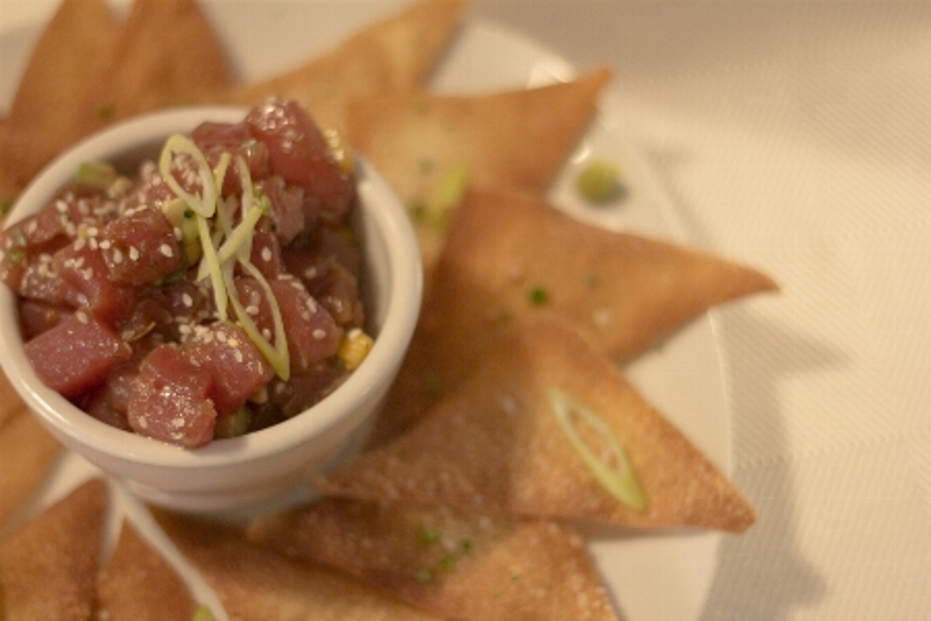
Report the longest visible dimension of the sliced scallion ring @ (609, 448). Roughly is fine.
=> 3 centimeters
Determine the distance from the diced raw tuna cube @ (303, 158) to the triangular wonton chip @ (534, 446). Roughly is fine.
=> 7 centimeters
